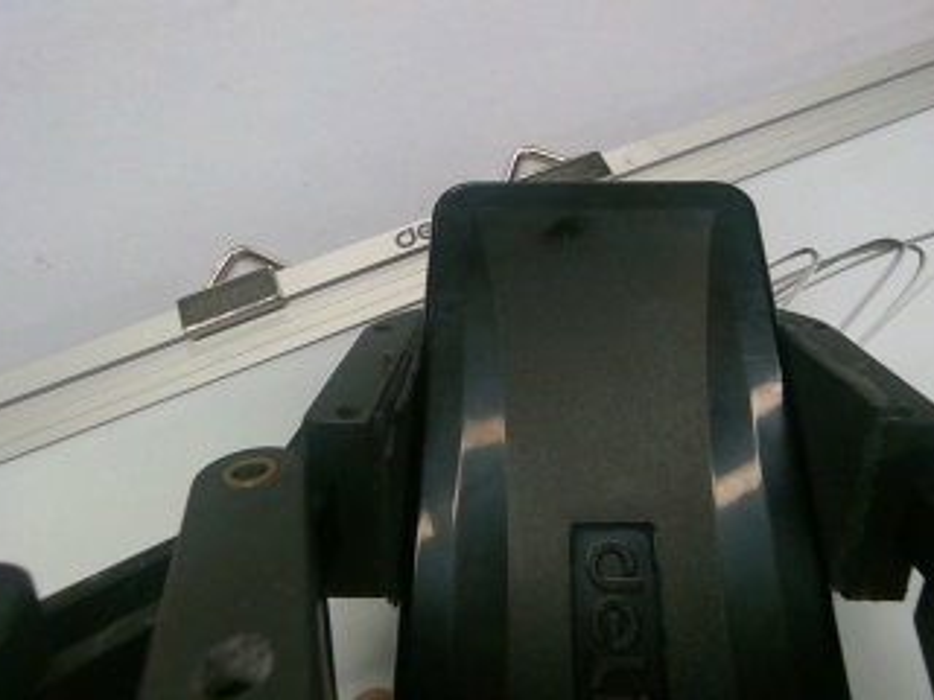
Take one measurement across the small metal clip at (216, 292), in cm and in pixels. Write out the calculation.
Physical span ≈ 1.9 cm
Edge pixels: (178, 307), (277, 270)
Span in the image = √((277 − 178)² + (307 − 270)²) = 106 px
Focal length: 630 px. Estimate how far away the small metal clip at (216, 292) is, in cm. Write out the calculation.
Depth = focal length × physical span ÷ span in the image = 630 × 1.9 ÷ 106 = 11.3 cm
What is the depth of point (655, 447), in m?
0.076
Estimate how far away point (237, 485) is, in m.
0.063
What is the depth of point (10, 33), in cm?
17.3
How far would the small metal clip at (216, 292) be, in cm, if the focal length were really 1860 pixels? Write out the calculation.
Depth = focal length × physical span ÷ span in the image = 1860 × 1.9 ÷ 106 = 33.3 cm
